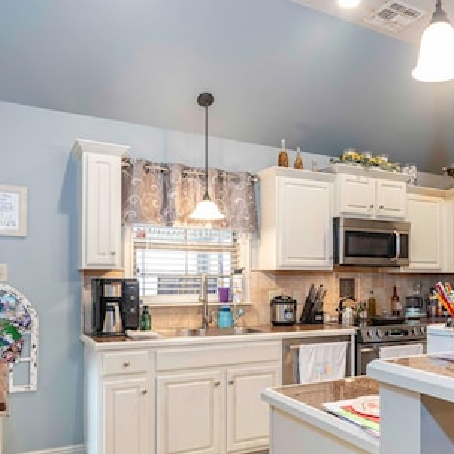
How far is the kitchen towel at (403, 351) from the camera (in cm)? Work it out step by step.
Edges: (378, 353), (423, 349)
Real size ~ 35.7 cm
Apparent size = sqrt((423 - 378)**2 + (353 - 349)**2) = 45 px
Focal length ~ 490 px
Distance from the camera = focal length * real size / apparent size = 490 * 35.7 / 45 = 388.7 cm
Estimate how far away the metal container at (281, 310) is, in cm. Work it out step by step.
Edges: (283, 294), (283, 325)
Real size ~ 24.6 cm
Apparent size = 325 - 294 = 31 px
Distance from the camera = focal length * real size / apparent size = 490 * 24.6 / 31 = 388.8 cm
